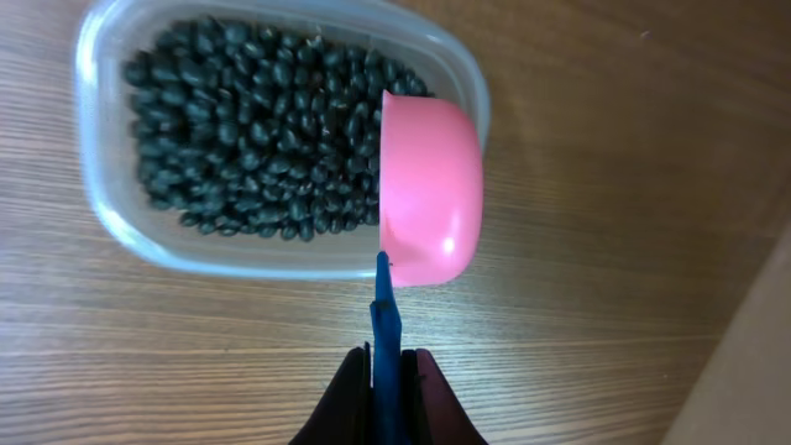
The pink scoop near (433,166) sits 15.2 centimeters from the camera.
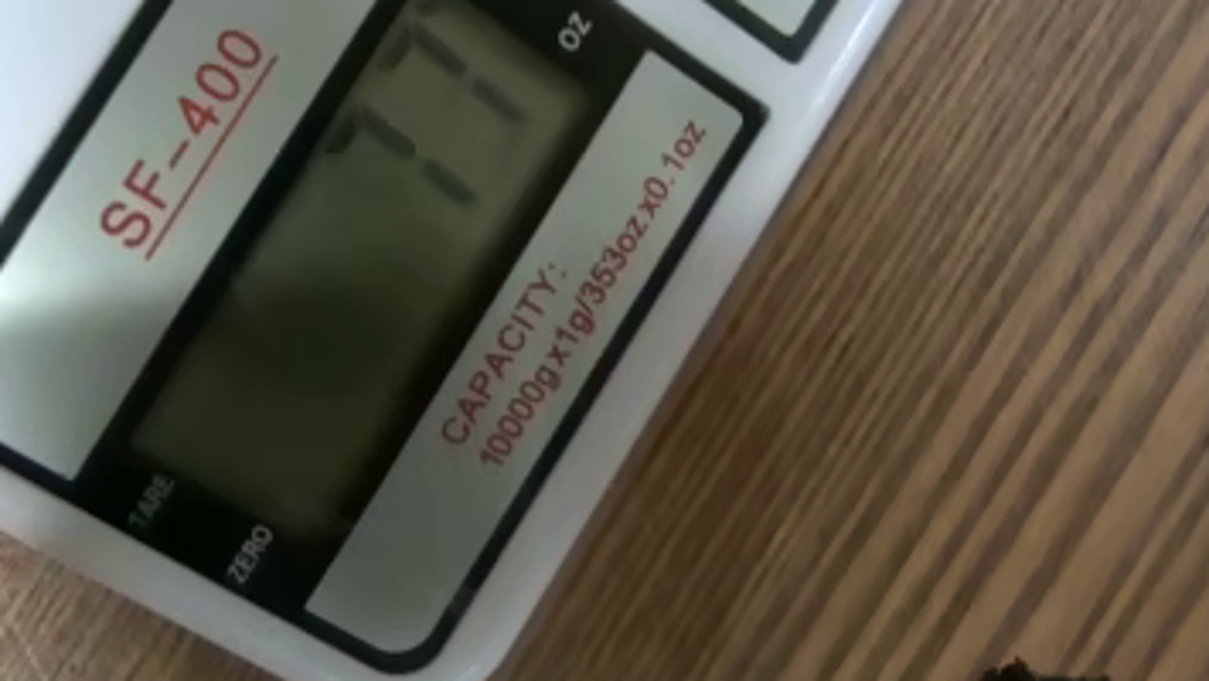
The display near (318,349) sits 10.5 centimeters from the camera.
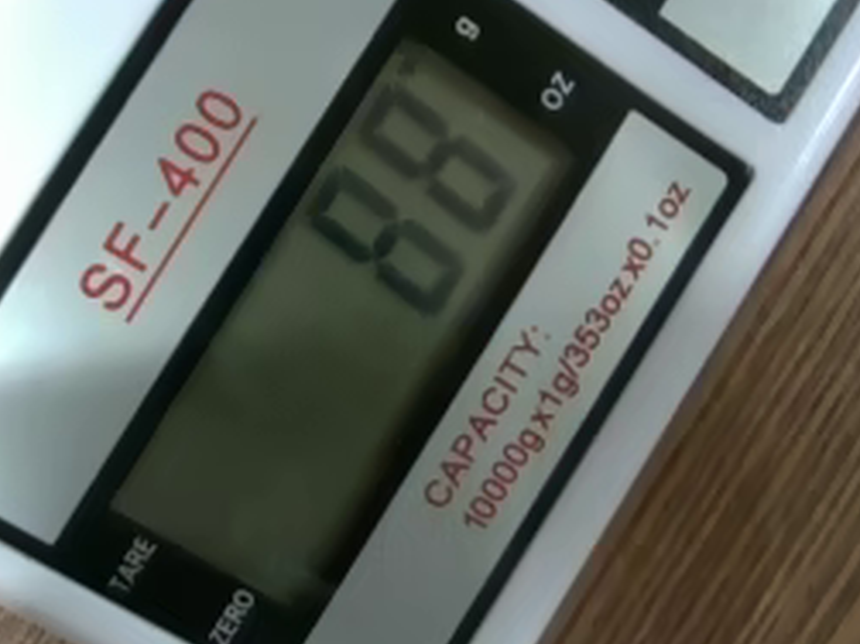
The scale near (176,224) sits 10.1 centimeters from the camera.
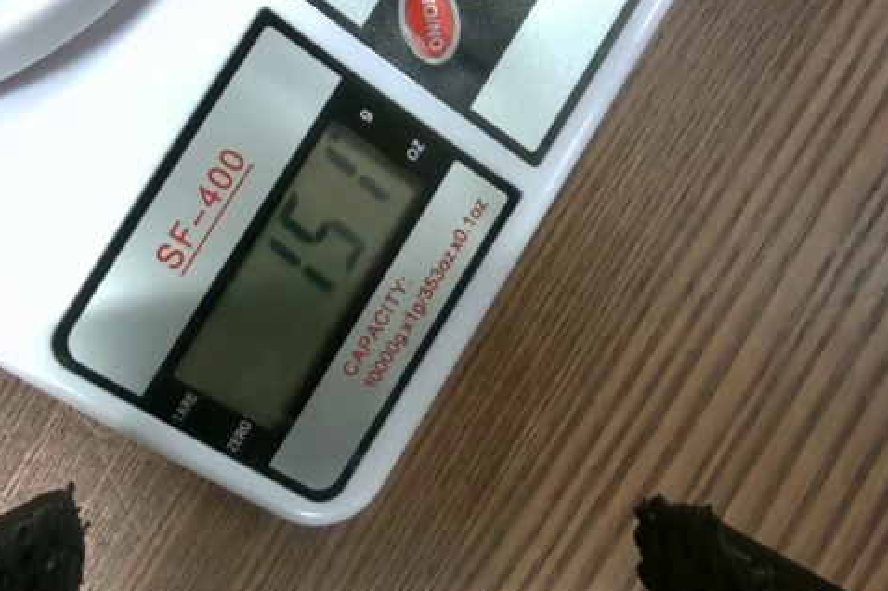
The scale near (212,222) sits 10.1 centimeters from the camera.
